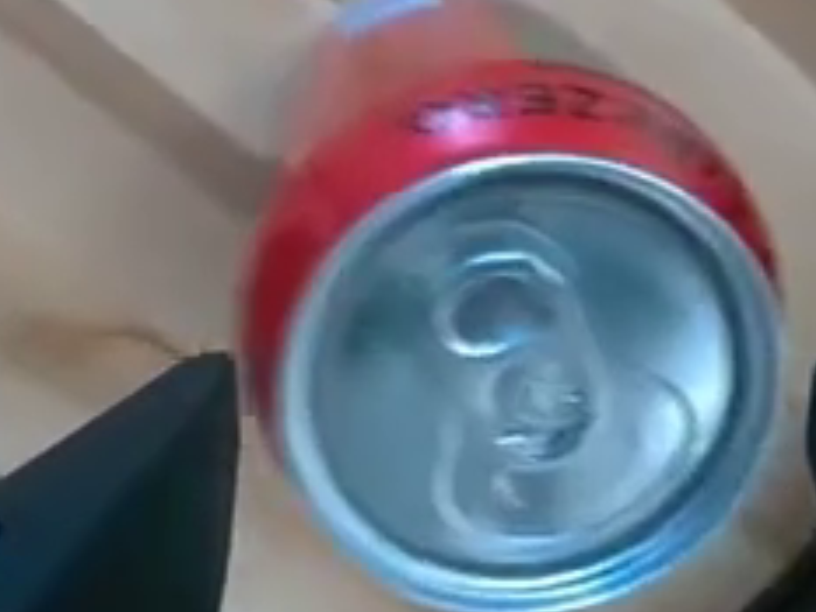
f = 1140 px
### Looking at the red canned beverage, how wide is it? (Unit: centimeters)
Approx. 6.0 centimetres

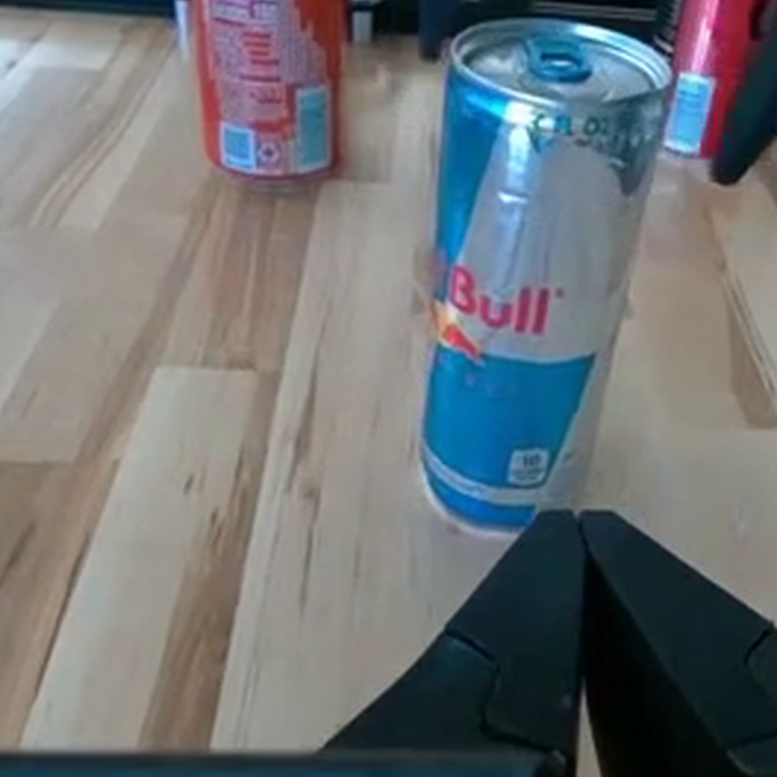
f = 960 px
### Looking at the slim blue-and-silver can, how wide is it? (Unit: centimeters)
Approx. 5.1 centimetres

